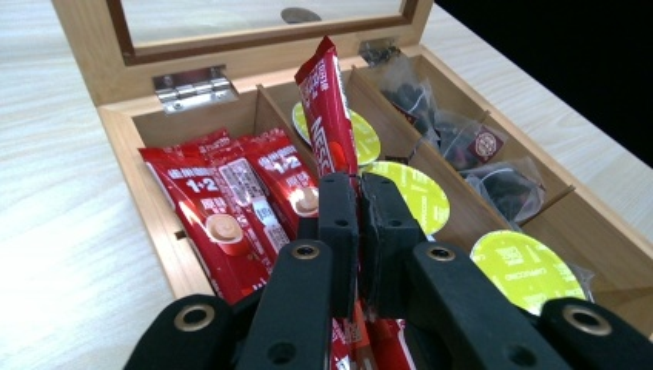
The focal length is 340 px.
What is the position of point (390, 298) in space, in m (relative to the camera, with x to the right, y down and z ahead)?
(0.015, 0.027, 0.079)

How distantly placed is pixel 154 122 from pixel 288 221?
8.4 centimetres

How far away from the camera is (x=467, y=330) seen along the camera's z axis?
0.050 m

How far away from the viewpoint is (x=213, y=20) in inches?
13.84

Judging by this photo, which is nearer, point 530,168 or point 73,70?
point 530,168

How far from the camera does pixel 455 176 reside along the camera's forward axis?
18.5 centimetres

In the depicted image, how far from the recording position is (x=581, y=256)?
208 millimetres

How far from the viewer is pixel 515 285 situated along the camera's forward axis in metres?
0.140

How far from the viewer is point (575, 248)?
0.209m

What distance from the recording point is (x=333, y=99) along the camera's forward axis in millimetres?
123

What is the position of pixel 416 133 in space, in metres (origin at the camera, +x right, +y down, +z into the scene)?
(0.053, -0.031, 0.199)

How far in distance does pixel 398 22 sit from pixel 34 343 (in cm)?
28.1

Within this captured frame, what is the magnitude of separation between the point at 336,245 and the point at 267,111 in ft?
0.424

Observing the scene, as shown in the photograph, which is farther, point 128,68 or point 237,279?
point 128,68

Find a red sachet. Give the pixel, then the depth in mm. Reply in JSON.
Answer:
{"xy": [328, 108], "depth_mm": 125}

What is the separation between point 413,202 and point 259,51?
11.8 centimetres

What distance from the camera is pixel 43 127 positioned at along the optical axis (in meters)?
0.226

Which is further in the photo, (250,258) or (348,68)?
(348,68)
